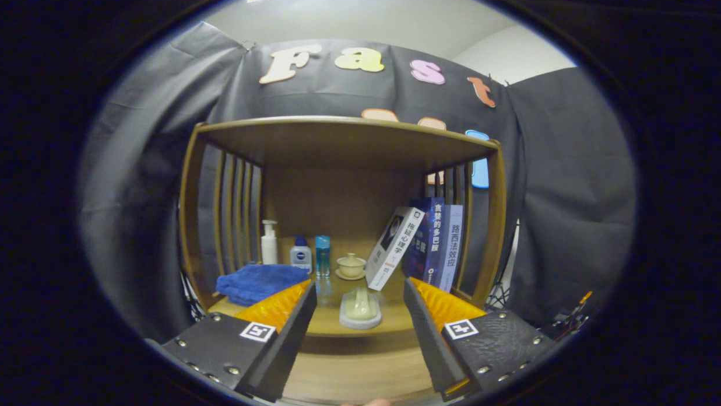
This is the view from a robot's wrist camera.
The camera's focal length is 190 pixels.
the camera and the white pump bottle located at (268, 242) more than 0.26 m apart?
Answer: yep
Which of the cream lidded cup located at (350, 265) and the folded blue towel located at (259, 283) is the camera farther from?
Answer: the cream lidded cup
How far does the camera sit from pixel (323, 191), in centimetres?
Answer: 58.9 cm
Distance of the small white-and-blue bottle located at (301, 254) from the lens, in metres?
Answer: 0.500 m
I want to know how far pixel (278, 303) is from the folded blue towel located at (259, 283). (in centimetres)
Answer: 27.7 cm
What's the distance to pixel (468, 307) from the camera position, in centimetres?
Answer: 8.1 cm
